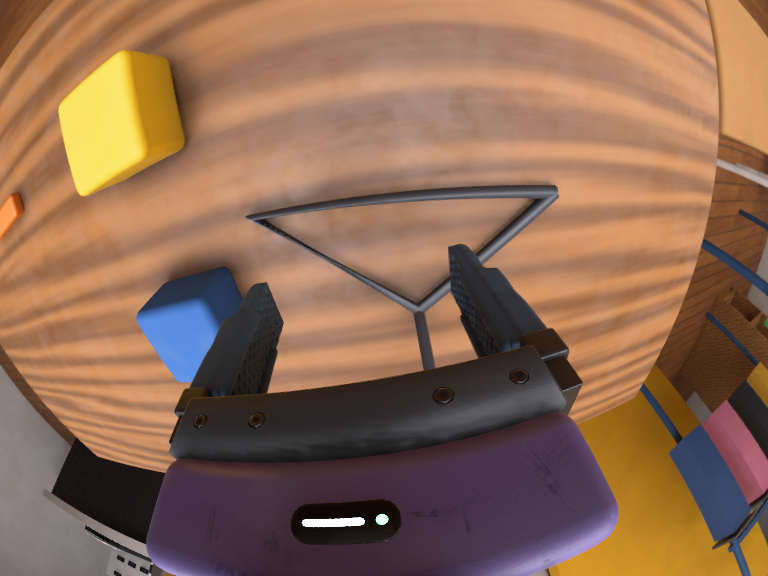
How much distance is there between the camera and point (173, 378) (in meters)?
0.290

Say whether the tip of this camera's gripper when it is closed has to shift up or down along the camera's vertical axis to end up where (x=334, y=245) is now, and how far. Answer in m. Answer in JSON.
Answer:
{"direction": "up", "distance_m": 0.032}

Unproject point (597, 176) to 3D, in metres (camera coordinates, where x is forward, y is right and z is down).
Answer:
(0.206, 0.195, -0.102)

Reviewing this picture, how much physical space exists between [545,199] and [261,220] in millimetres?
221

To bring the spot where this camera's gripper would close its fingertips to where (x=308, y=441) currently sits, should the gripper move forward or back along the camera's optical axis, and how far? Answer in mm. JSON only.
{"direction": "back", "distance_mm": 99}

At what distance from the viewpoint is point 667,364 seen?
1.972m

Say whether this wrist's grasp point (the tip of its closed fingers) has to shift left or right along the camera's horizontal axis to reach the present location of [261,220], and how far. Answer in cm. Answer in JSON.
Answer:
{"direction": "left", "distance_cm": 7.8}

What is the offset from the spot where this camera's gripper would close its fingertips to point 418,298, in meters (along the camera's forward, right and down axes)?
(0.104, 0.043, 0.010)

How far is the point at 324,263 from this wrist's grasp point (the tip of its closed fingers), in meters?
0.088

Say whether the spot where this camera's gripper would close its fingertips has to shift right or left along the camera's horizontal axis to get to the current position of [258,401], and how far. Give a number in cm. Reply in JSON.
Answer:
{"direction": "left", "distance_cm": 1.9}

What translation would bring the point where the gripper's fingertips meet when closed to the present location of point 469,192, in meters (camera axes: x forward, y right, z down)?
(0.046, 0.074, -0.068)

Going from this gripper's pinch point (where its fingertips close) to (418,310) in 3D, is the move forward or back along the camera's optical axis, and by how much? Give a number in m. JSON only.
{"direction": "forward", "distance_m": 0.096}

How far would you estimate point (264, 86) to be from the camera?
15.7 cm

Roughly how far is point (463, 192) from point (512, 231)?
2.15 inches

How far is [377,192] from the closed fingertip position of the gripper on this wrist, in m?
0.087

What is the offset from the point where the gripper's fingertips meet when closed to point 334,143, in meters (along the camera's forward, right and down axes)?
(0.032, -0.022, -0.099)

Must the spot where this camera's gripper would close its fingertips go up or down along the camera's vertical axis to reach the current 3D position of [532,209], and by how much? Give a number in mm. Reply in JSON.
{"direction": "up", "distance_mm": 62}

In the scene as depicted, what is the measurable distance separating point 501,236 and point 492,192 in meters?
0.039

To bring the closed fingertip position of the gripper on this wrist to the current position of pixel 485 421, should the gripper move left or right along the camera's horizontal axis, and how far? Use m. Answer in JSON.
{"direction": "right", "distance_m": 0.032}

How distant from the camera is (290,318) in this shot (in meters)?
0.256
